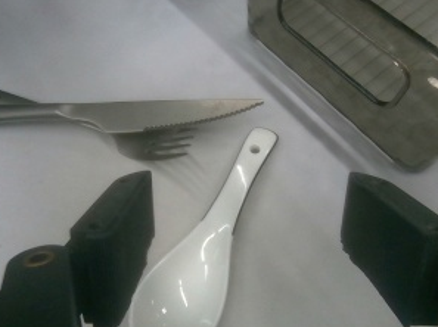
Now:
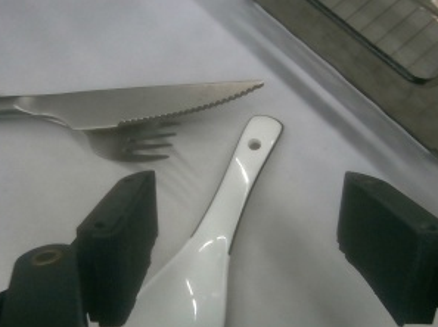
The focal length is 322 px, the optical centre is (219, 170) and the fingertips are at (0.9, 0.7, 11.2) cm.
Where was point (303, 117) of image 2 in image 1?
[294, 130]
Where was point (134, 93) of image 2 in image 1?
[158, 105]
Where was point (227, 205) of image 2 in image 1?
[231, 198]
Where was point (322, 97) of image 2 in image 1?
[309, 116]
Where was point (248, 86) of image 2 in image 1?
[251, 103]
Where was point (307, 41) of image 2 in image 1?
[298, 72]
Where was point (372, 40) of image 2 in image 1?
[349, 73]
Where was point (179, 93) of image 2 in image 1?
[195, 106]
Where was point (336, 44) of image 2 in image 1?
[322, 75]
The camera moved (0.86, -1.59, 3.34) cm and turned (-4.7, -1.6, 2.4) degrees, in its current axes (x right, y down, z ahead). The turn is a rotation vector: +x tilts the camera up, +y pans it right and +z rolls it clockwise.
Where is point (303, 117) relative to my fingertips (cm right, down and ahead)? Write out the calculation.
In image 1: (294, 130)
Lens distortion: small
Corrected for the turn = (294, 130) rotated by (4.7, 1.6, -2.4) degrees = (302, 99)
Parallax in y = 99 - 117 = -18 px
Pixels from centre = 99 - 170 = -71 px
Depth = (focal length * move down - pixels from centre * move ahead) / parallax = (322 * (-1.59) - (-71) * 3.34) / (-18) = (-511.98 - (-237.14)) / (-18) = -274.84 / (-18) = 15.3 cm
Right of the camera = (x - centre x) * depth / focal length = (303 - 219) * 15.3 / 322 = 4.0 cm
Down from the camera = (y - centre y) * depth / focal length = (117 - 170) * 15.3 / 322 = -2.5 cm
Offset = (right, down, depth) - fingertips = (4.0, -2.5, 15.3) - (0.9, 0.7, 11.2) = (3.1, -3.2, 4.1) cm
Between the fingers? no
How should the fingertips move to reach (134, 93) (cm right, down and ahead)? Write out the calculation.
In image 1: (158, 105)
Lens distortion: small
Corrected for the turn = (158, 105) rotated by (4.7, 1.6, -2.4) degrees = (163, 80)
Parallax in x = 163 - 134 = 29 px
Pixels from centre = 163 - 219 = -56 px
Depth = (focal length * move right - pixels from centre * move ahead) / parallax = (322 * 0.86 - (-56) * 3.34) / 29 = (276.92 - (-187.04)) / 29 = 463.96 / 29 = 16.0 cm
Right of the camera = (x - centre x) * depth / focal length = (134 - 219) * 16.0 / 322 = -4.2 cm
Down from the camera = (y - centre y) * depth / focal length = (93 - 170) * 16.0 / 322 = -3.8 cm
Offset = (right, down, depth) - fingertips = (-4.2, -3.8, 16.0) - (0.9, 0.7, 11.2) = (-5.1, -4.5, 4.8) cm
Between the fingers? no
